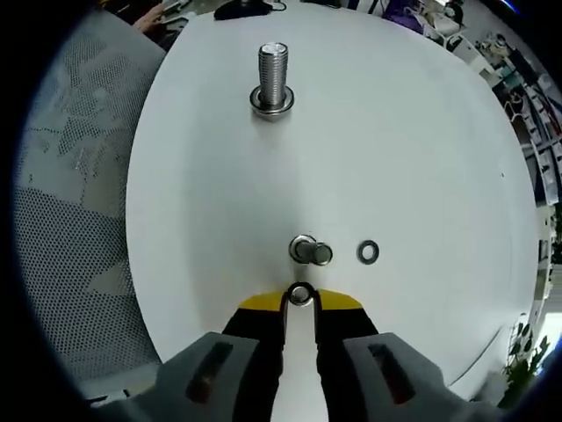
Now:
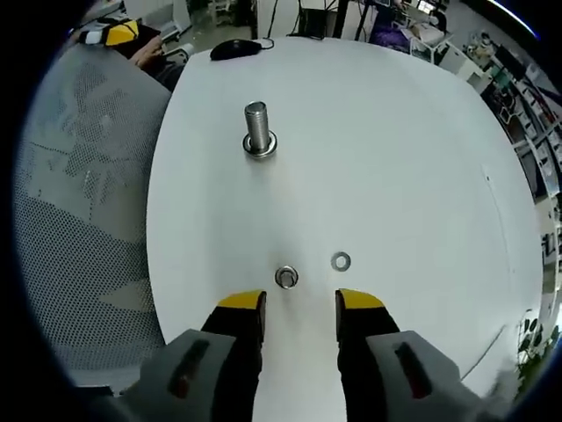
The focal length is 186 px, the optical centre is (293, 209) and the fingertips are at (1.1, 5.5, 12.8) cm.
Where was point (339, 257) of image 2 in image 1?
[367, 247]
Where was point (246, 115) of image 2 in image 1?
[260, 57]
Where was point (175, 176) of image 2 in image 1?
[162, 136]
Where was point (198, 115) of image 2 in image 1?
[196, 70]
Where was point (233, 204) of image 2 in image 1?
[233, 172]
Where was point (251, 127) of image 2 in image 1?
[264, 76]
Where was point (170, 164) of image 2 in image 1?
[159, 123]
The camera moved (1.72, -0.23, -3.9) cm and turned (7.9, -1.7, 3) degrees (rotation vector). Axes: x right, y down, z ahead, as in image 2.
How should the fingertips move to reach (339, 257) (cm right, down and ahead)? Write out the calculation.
In image 1: (367, 247)
Lens distortion: small
Without the rotation = (367, 247) rotated by (-7.9, 1.7, -3) degrees = (379, 271)
Shift in x = 379 - 339 = 40 px
Pixels from centre = 379 - 293 = 86 px
Depth = (focal length · move right - pixels from centre · move ahead) / shift = (186 · 1.72 - 86 · (-3.9)) / 40 = (319.92 - (-335.4)) / 40 = 655.32 / 40 = 16.4 cm
Right of the camera ≈ 4.3 cm
Down from the camera ≈ 4.4 cm
From the fingertips = (right, down, depth) - fingertips = (4.3, 4.4, 16.4) - (1.1, 5.5, 12.8) = (3.2, -1.1, 3.6) cm
Would the fingertips close on that exact spot? no
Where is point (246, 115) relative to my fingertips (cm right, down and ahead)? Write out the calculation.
In image 1: (260, 57)
Lens distortion: too large to triangulate
Depth by eye ≈ 14.1 cm
Right of the camera ≈ -4.0 cm
Down from the camera ≈ -8.1 cm
From the fingertips = (right, down, depth) - fingertips = (-4.0, -8.1, 14.1) - (1.1, 5.5, 12.8) = (-5.1, -13.6, 1.3) cm
Would the fingertips close on that exact spot? no
